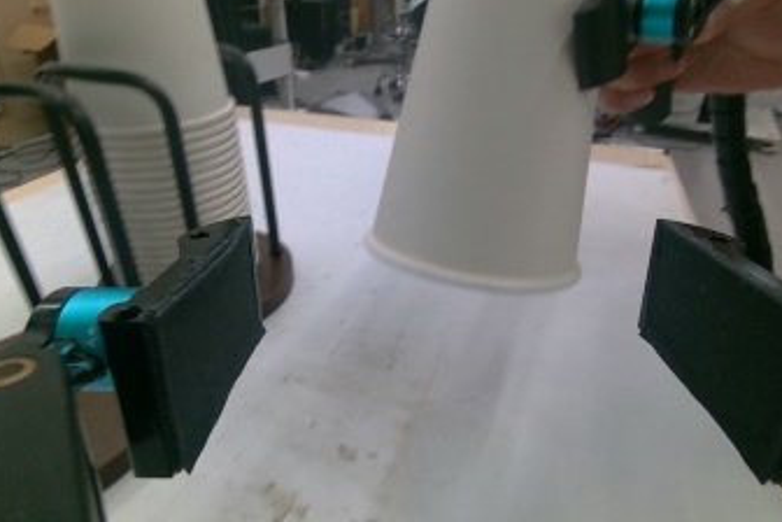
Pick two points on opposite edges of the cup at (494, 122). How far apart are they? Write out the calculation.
Actual size ≈ 5.8 cm
Endpoints: (402, 115), (592, 131)
Size in the image = √((592 - 402)² + (131 - 115)²) = 191 px
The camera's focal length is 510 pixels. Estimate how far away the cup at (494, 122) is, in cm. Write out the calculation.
Distance = focal length × actual size / size in the image = 510 × 5.8 / 191 = 15.5 cm
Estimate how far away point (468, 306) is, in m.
0.288
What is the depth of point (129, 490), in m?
0.185
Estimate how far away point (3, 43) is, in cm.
233.6
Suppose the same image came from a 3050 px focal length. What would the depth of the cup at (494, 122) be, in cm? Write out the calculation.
Distance = focal length × actual size / size in the image = 3050 × 5.8 / 191 = 92.6 cm
